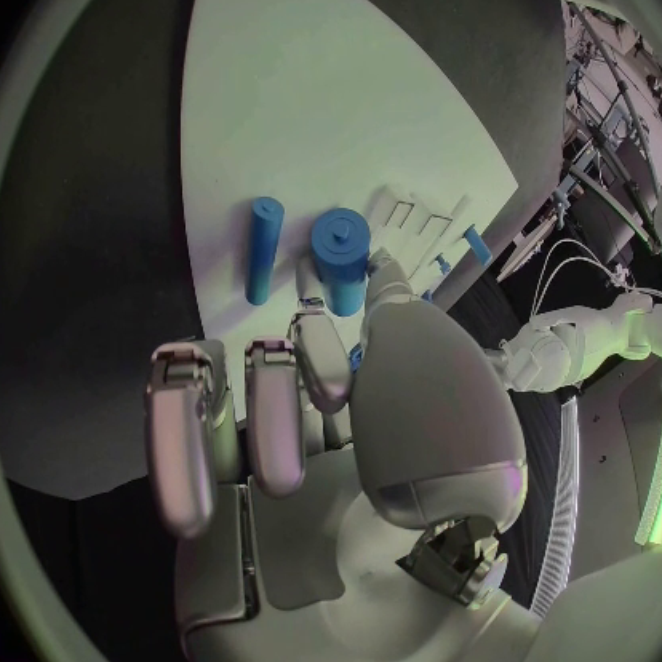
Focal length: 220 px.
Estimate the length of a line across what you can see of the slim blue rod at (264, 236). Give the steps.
Actual size ≈ 4.9 cm
Endpoints: (257, 306), (269, 196)
Size in the image = √((269 - 257)² + (306 - 196)²) = 111 px
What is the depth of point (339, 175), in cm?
9.8
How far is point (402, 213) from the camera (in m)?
0.130
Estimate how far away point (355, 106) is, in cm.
7.5
